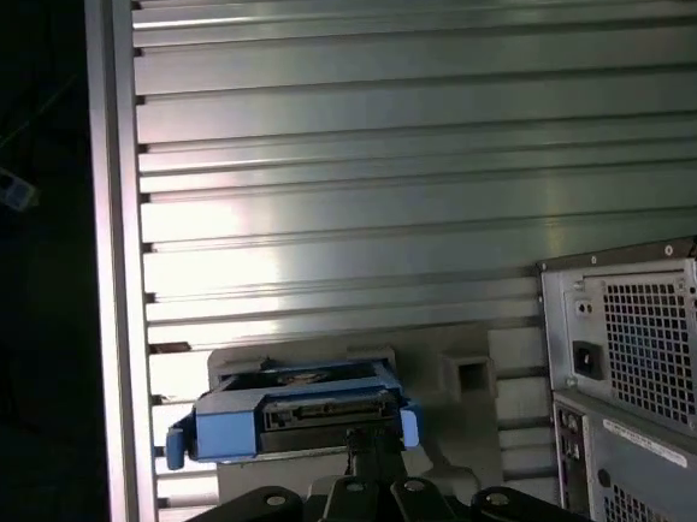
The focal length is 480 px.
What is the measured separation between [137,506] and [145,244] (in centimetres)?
20.5

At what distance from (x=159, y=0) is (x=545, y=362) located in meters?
0.428

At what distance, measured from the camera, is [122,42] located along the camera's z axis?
0.383 metres

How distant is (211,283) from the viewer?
374 mm

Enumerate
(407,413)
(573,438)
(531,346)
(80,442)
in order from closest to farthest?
(407,413)
(573,438)
(531,346)
(80,442)

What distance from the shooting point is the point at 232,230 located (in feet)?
1.236

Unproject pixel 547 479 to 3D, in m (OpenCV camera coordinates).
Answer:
(0.156, 0.172, 0.369)

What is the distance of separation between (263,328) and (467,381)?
16.0 cm

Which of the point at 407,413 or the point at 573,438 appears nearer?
the point at 407,413

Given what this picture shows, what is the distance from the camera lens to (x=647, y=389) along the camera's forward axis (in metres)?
0.271

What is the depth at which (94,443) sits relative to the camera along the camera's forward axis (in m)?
1.144

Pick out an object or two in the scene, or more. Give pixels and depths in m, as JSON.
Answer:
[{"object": "pale grey moulded holder", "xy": [467, 365], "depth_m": 0.344}]

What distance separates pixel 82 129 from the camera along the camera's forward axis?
1179 millimetres

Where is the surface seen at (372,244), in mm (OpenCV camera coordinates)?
(19, -13, 378)

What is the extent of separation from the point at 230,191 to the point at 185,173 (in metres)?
0.038

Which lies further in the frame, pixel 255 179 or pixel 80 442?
pixel 80 442

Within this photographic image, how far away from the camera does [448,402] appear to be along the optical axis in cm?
36.6

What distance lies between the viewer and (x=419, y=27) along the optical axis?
0.391 meters
